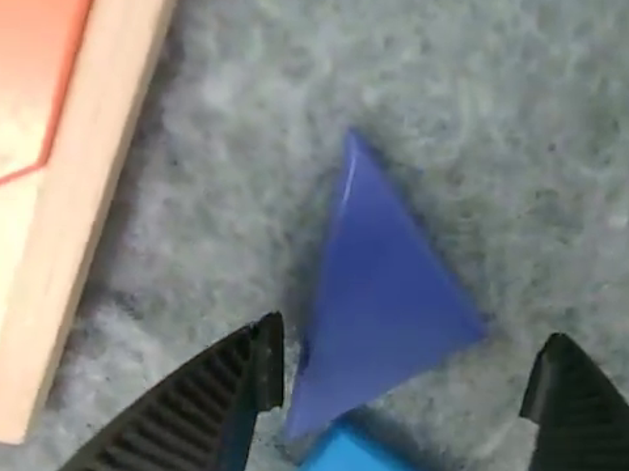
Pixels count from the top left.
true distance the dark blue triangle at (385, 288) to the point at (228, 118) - 1.6 inches
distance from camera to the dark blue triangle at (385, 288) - 4.3 inches
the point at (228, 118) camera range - 4.1 inches
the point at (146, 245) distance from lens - 4.4 inches
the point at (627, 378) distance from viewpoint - 4.9 inches
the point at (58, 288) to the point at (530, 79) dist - 3.6 inches
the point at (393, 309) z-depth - 4.4 inches
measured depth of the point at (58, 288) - 4.3 inches
